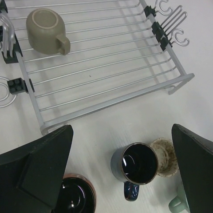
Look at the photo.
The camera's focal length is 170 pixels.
Query: Looking at this photo, what's the depth of the dark blue cup seen at [138, 164] (metres)? Number only.
Result: 0.305
Query: Test item: indicate whether the dark blue cup seen at [138, 164] is located left or right of the gripper.
Result: right
